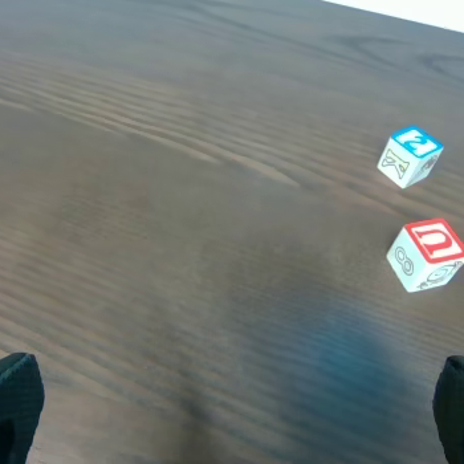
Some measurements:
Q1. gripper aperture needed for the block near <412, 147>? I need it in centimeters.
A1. roughly 3.8 centimeters

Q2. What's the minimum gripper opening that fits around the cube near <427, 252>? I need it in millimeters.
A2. 41 millimeters

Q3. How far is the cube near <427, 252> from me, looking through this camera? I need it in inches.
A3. It's 9.7 inches away.

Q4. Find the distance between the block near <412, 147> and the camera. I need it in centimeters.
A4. Close to 30.9 centimeters.

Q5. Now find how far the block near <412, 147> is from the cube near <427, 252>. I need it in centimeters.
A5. Looks like 9.7 centimeters.

